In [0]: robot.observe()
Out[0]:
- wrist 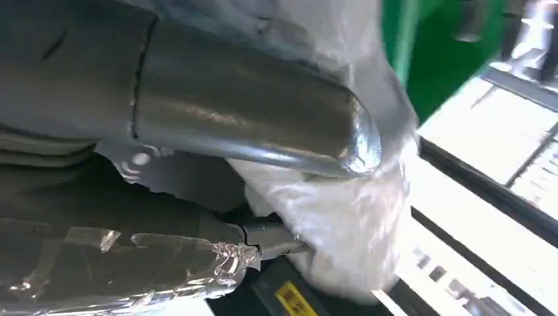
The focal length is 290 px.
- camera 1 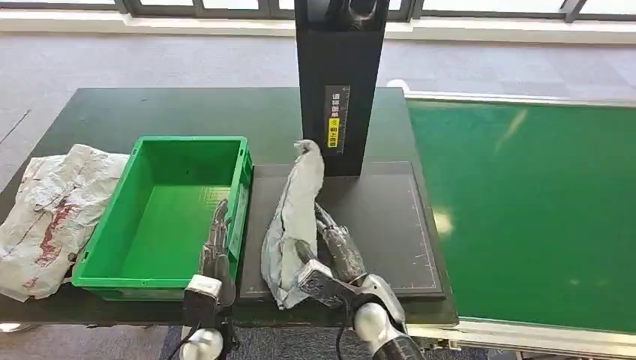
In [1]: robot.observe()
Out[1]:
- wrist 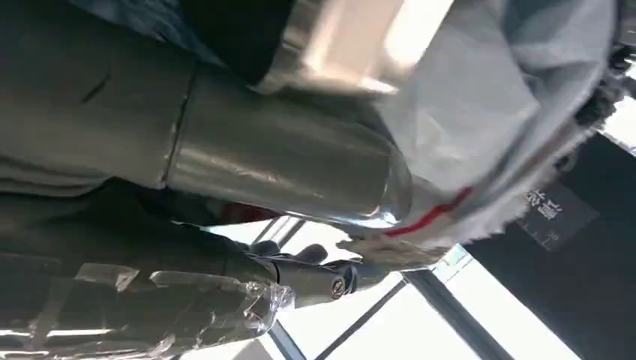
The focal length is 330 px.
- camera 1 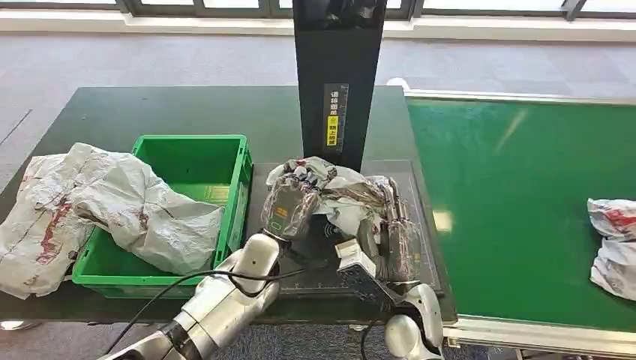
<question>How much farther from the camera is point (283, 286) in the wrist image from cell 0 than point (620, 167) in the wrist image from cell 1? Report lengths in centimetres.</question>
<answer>6.6 centimeters</answer>
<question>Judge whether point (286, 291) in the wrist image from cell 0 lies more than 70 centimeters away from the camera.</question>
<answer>No</answer>
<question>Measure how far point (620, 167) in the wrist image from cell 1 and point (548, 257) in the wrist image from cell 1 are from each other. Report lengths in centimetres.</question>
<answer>9.2 centimeters</answer>
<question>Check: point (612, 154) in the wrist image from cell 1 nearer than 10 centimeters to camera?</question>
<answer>No</answer>
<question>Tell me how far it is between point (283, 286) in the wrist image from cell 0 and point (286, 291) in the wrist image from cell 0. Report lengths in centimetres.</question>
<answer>0.6 centimeters</answer>
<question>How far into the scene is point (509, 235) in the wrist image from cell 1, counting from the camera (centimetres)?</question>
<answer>29.5 centimeters</answer>
